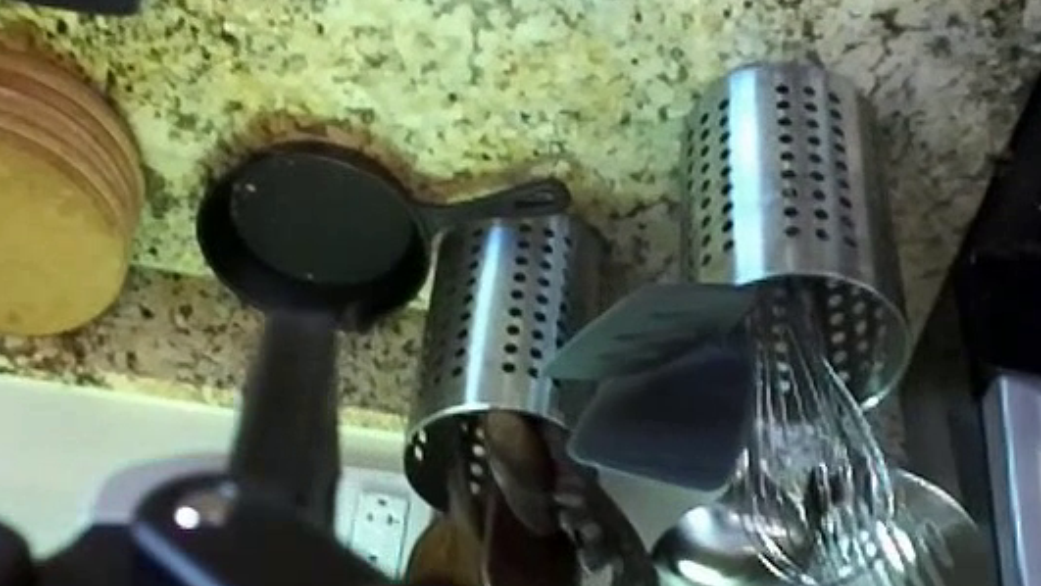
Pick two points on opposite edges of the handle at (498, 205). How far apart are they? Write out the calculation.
Actual size: about 10.2 cm
Edges: (418, 220), (569, 192)
Size in the image = sqrt((569 - 418)^2 + (220 - 192)^2) = 154 px
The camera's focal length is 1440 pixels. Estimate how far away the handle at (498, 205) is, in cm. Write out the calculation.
Distance = focal length * actual size / size in the image = 1440 * 10.2 / 154 = 95.4 cm
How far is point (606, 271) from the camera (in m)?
0.984
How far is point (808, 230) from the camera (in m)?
0.758
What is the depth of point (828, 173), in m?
0.792
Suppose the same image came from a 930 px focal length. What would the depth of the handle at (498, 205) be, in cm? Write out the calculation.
Distance = focal length * actual size / size in the image = 930 * 10.2 / 154 = 61.6 cm
